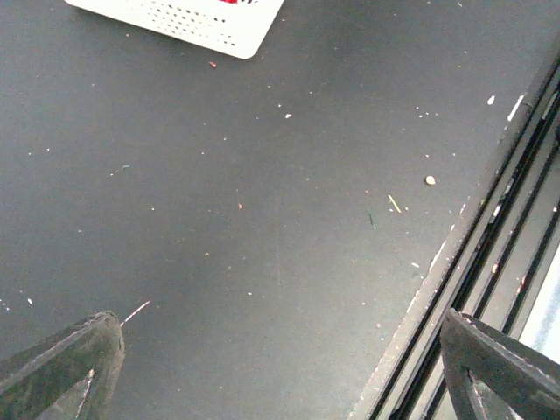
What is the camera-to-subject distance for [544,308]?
1.116ft

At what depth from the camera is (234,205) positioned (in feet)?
1.213

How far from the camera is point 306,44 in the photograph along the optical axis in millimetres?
448

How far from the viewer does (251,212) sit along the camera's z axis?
1.205ft

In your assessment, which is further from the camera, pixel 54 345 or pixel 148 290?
pixel 148 290

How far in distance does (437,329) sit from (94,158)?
408mm

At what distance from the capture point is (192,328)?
326mm

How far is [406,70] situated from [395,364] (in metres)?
0.349

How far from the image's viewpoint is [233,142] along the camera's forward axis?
39.6 centimetres

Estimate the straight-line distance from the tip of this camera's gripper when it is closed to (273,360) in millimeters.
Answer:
246

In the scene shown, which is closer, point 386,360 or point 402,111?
point 386,360

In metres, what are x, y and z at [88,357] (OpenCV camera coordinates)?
(-0.045, 0.034, 0.079)

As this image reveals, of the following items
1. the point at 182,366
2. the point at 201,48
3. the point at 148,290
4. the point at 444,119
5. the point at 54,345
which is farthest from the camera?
the point at 201,48

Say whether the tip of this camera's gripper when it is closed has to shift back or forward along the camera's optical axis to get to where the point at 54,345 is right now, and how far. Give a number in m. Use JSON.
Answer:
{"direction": "back", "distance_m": 0.025}

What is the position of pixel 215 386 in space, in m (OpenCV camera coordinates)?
(-0.059, 0.158, 0.310)

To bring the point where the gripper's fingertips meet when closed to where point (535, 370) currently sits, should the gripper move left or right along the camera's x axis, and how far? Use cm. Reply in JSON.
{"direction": "right", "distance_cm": 4.5}

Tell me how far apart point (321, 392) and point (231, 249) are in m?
0.159

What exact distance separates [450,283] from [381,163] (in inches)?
5.83

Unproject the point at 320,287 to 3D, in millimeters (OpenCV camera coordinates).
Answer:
(40, 74, 342)

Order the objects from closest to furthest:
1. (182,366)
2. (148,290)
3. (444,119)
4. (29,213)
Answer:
(182,366) < (148,290) < (29,213) < (444,119)

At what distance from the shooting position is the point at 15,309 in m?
0.329

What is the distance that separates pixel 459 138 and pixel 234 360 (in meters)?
0.351

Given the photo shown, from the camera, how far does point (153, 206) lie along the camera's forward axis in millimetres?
367

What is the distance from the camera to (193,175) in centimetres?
38.1

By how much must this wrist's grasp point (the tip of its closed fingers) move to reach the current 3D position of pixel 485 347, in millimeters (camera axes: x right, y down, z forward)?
(44, -4, -22)

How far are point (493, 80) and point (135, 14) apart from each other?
0.460m

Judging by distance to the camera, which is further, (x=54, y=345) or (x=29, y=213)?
(x=29, y=213)
